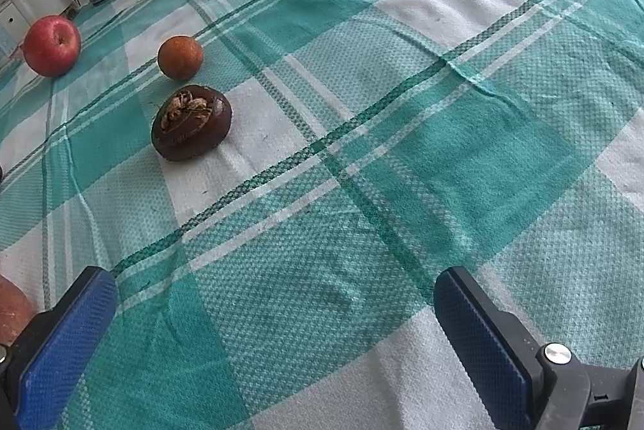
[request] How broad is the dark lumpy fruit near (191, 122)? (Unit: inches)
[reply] The dark lumpy fruit near (191, 122): about 1.9 inches.
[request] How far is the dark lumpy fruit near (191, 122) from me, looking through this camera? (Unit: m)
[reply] I'd estimate 0.207 meters.
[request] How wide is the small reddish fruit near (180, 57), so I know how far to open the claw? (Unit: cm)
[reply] My estimate is 3.4 centimeters.
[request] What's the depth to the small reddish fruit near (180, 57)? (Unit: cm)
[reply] I'd say 26.2 centimeters.
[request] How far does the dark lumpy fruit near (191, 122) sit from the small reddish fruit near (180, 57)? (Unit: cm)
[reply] About 7.9 centimeters, straight-line.
